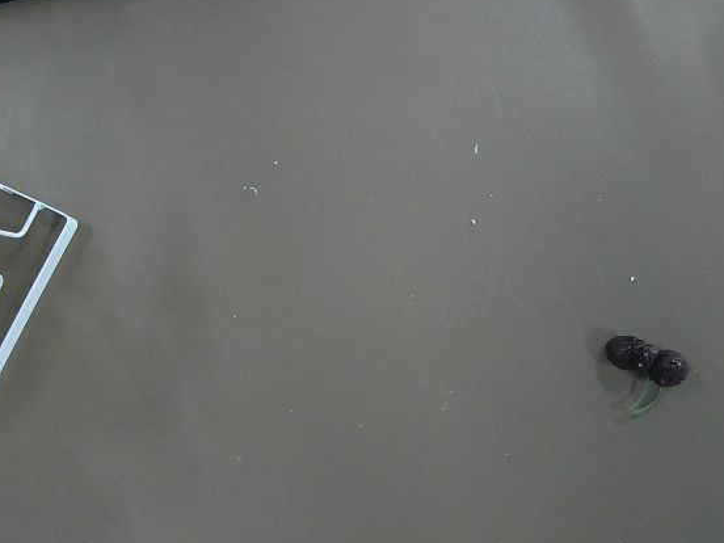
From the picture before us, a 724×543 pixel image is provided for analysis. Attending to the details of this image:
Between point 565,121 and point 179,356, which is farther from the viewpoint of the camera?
point 565,121

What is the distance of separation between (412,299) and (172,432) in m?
0.186

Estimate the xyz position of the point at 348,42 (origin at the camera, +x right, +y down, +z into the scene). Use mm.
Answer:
(-10, -172, 454)

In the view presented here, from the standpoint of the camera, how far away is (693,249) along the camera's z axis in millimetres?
438

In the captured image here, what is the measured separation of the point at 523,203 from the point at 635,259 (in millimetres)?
87

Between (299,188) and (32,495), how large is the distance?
0.274 m

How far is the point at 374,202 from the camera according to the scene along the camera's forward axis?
0.437 m

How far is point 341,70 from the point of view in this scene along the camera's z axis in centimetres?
45.0

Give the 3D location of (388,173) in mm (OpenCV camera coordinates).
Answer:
(19, -71, 440)

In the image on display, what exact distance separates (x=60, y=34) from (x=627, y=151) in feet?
1.408

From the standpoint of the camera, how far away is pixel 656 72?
45.7 centimetres

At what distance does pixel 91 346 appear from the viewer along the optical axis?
0.416 meters

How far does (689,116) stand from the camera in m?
0.453

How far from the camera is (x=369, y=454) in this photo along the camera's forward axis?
412mm

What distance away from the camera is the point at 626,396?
0.422 meters

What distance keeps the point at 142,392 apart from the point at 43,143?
19.5 centimetres

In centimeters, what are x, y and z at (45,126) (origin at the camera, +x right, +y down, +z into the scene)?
(-23.2, -10.6, 43.8)

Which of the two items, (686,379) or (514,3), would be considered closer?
(686,379)

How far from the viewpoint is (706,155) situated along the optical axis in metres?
0.449

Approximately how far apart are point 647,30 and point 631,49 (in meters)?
0.020

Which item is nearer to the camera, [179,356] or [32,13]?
[179,356]
